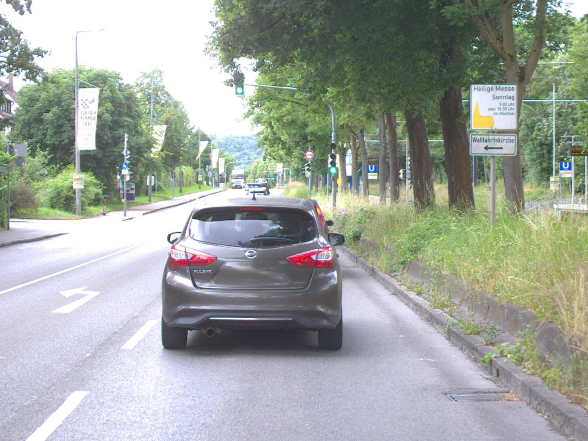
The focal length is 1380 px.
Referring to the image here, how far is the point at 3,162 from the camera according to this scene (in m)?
51.7

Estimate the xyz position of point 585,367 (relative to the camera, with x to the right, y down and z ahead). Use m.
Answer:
(1.90, 0.95, 9.04)

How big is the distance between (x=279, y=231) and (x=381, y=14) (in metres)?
17.8

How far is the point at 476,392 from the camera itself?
1082cm

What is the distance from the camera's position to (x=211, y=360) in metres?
12.9

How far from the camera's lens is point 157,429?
29.7 ft

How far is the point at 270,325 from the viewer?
492 inches

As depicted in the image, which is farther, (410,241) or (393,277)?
(410,241)

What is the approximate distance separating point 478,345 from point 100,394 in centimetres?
420

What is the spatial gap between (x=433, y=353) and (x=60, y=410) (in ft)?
15.9

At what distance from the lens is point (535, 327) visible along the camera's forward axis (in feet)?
40.7

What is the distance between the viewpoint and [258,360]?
12.8 m

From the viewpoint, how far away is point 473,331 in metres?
14.2

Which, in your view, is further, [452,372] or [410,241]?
[410,241]

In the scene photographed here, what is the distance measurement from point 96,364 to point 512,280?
476cm

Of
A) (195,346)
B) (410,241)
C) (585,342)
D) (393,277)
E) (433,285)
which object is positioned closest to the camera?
(585,342)

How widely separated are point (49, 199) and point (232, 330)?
65891 millimetres

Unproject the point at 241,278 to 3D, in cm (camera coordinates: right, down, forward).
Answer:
(-48, 52, 1259)

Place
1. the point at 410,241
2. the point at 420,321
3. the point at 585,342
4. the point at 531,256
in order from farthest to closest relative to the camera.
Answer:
the point at 410,241, the point at 420,321, the point at 531,256, the point at 585,342

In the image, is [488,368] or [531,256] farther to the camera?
[531,256]

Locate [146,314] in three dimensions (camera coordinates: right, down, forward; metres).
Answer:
(-1.87, 1.18, 17.57)

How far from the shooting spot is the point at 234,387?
11.1 metres

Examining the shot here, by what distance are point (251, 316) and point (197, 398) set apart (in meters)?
2.15
